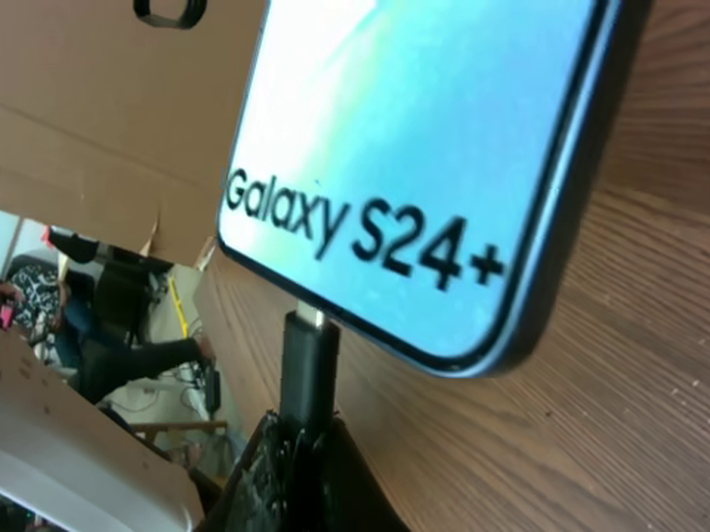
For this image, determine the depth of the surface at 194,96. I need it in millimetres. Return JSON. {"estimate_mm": 737}
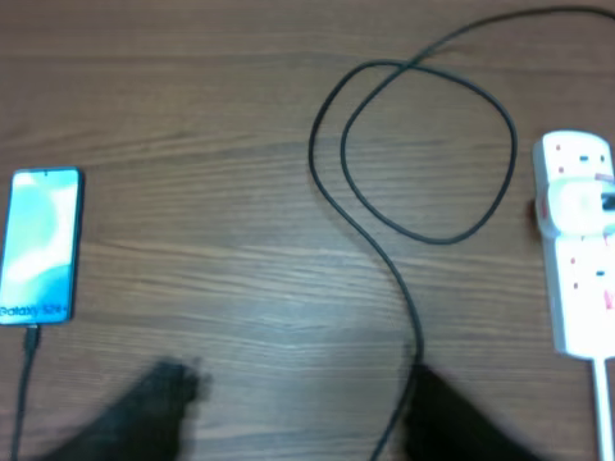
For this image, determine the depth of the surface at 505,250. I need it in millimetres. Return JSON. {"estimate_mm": 402}
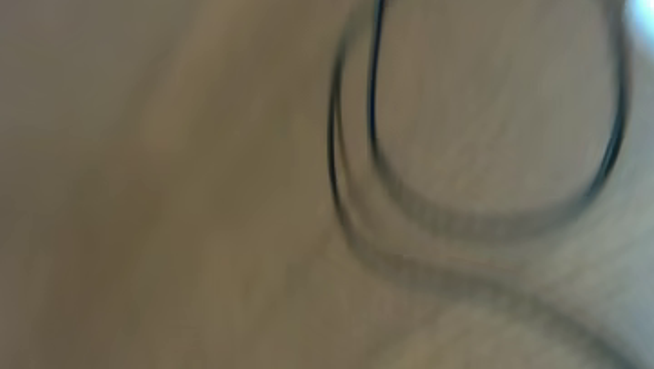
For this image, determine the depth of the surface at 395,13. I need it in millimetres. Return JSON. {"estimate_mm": 399}
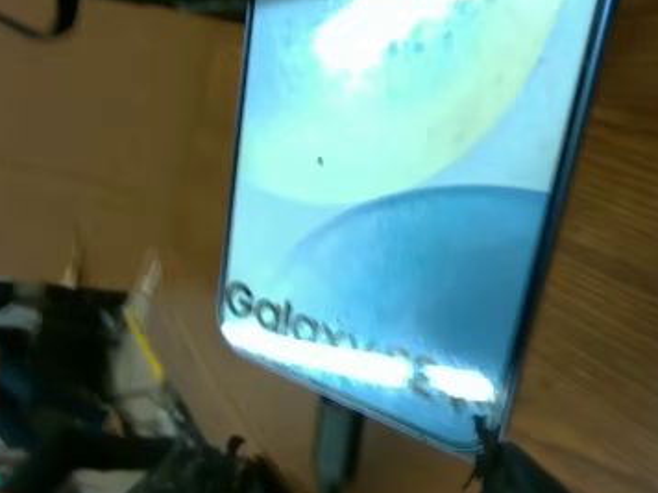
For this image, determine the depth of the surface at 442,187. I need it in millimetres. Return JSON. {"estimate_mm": 112}
